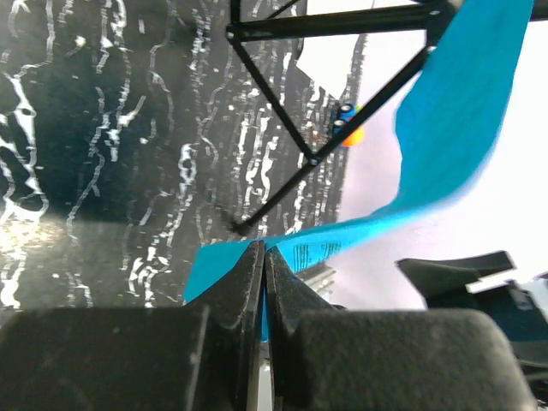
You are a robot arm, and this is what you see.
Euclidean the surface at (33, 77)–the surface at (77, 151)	2.2 inches
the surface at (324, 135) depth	27.1 inches
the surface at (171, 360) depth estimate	1.2 inches
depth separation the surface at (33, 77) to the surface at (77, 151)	1.3 inches
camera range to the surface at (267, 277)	4.0 inches
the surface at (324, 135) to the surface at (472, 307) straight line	17.0 inches
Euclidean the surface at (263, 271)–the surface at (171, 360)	3.1 inches
